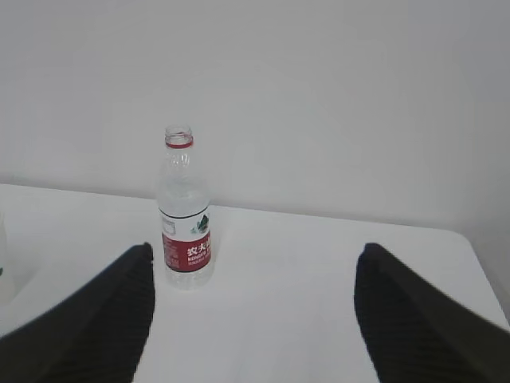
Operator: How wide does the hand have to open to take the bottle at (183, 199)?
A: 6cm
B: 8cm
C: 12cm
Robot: A
